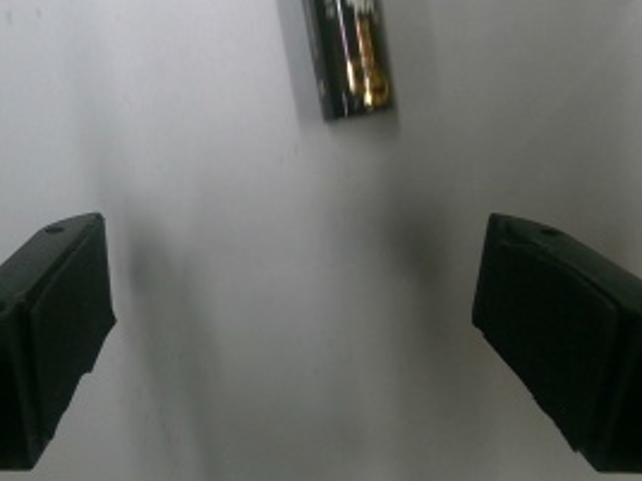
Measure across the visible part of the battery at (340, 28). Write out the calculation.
Physical span ≈ 1.2 cm
Opposite edges: (310, 33), (379, 23)
Span in the image = √((379 − 310)² + (33 − 23)²) = 70 px
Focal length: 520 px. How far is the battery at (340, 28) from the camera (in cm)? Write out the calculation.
Depth = focal length × physical span ÷ span in the image = 520 × 1.2 ÷ 70 = 8.9 cm
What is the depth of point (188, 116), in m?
0.11
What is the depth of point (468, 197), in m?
0.11
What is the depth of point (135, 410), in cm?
12.1
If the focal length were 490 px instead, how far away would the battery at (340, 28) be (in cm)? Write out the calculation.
Depth = focal length × physical span ÷ span in the image = 490 × 1.2 ÷ 70 = 8.4 cm
